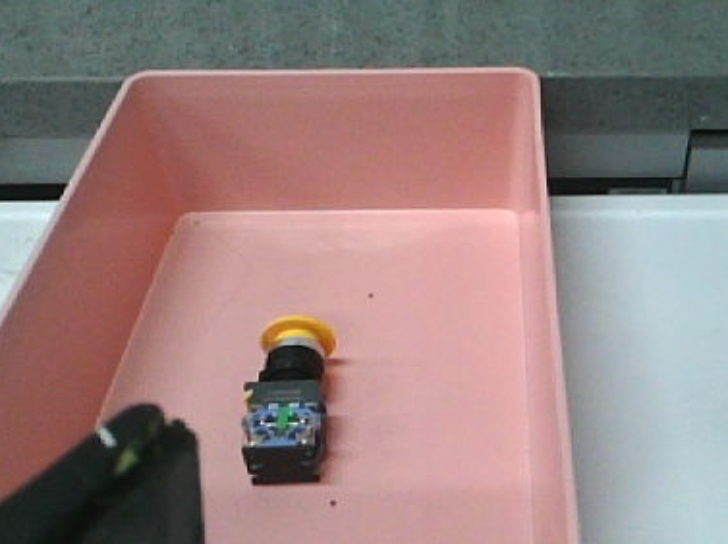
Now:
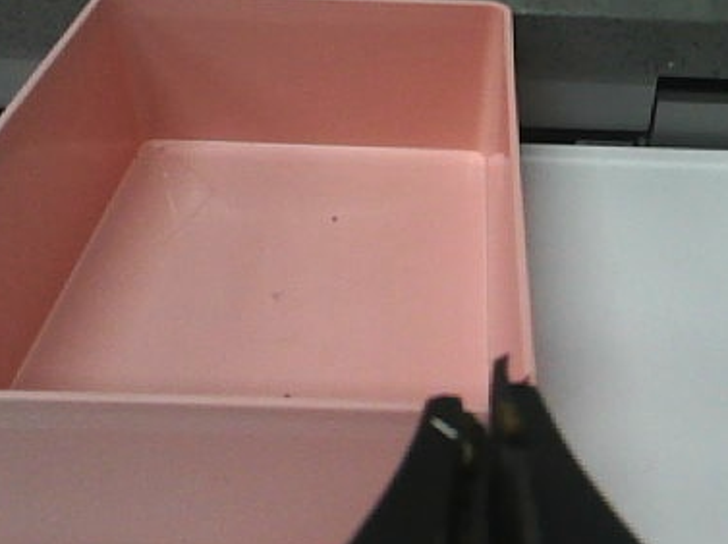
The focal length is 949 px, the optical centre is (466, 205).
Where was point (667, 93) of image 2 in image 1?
[700, 141]
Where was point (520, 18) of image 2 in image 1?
[547, 81]
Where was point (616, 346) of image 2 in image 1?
[658, 428]
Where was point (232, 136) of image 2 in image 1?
[266, 206]
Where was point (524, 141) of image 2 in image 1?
[555, 198]
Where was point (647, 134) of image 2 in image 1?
[681, 179]
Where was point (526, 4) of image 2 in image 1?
[553, 65]
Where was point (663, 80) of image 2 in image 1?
[696, 131]
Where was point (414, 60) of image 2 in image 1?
[442, 129]
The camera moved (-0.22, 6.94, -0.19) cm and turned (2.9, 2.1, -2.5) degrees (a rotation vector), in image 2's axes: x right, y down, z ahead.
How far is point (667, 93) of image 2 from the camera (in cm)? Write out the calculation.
Match in image 1: (700, 141)
Lens distortion: small
Without the rotation = (700, 141) rotated by (-2.9, -2.1, 2.5) degrees = (665, 199)
Shift in y = 199 - 93 = 106 px
Pixels from centre = 199 - 205 = -6 px
Depth = (focal length * move down - pixels from centre * move ahead) / shift = (949 * 6.94 - (-6) * (-0.19)) / 106 = (6586.06 - 1.14) / 106 = 6584.92 / 106 = 62.1 cm
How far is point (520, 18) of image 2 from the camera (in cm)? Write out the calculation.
Match in image 1: (547, 81)
Lens distortion: small
Without the rotation = (547, 81) rotated by (-2.9, -2.1, 2.5) degrees = (516, 133)
Shift in y = 133 - 18 = 115 px
Pixels from centre = 133 - 205 = -72 px
Depth = (focal length * move down - pixels from centre * move ahead) / shift = (949 * 6.94 - (-72) * (-0.19)) / 115 = (6586.06 - 13.68) / 115 = 6572.38 / 115 = 57.2 cm
